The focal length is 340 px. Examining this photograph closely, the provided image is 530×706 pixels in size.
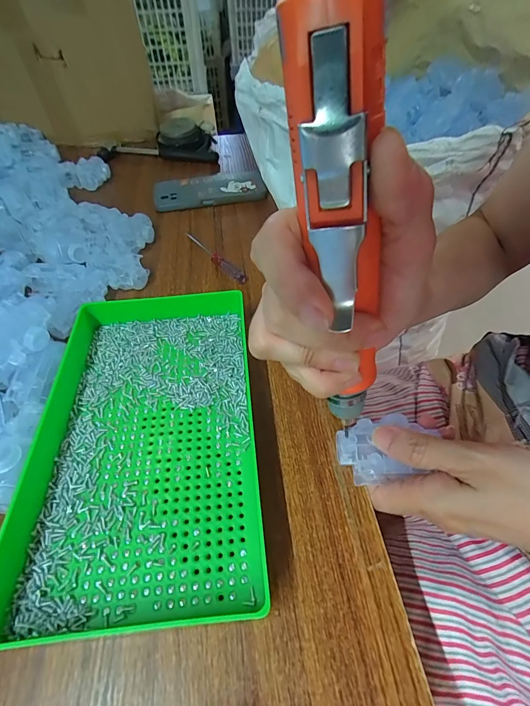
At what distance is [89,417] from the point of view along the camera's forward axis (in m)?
0.269

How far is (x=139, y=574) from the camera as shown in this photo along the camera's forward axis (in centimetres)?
20.4

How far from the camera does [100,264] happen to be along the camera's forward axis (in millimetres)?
381

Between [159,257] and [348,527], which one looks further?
[159,257]

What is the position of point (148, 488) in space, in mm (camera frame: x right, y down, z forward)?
(-79, 92, 234)

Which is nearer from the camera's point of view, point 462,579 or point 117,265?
point 462,579

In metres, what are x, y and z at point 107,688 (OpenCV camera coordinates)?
(-0.083, 0.176, 0.181)

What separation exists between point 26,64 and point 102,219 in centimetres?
35.0

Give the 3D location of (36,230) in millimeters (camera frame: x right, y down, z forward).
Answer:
(-285, -153, 430)

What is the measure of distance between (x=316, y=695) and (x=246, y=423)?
0.510 ft

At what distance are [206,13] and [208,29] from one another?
0.076 metres

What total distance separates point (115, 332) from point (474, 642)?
15.64 inches

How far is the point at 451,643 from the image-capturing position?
272mm

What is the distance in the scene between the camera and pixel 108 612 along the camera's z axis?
0.632 ft

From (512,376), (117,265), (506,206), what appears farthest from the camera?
(117,265)

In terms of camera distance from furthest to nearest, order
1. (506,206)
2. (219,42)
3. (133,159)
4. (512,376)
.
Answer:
(219,42)
(133,159)
(512,376)
(506,206)

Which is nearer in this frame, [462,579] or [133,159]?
[462,579]

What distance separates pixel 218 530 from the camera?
219 mm

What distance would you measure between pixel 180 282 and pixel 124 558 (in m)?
0.279

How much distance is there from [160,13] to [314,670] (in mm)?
1852

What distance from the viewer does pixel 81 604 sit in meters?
0.194

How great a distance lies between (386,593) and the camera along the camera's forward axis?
0.205m

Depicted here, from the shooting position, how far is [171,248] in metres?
0.434
